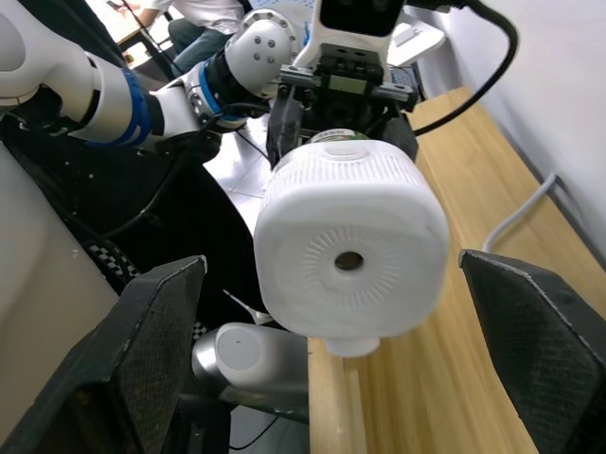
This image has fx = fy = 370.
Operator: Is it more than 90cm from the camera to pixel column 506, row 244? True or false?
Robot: false
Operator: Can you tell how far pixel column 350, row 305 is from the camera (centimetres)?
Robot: 11.5cm
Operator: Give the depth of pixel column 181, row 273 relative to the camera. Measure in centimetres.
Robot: 8.9cm
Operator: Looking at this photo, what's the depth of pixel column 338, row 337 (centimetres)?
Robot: 12.1cm
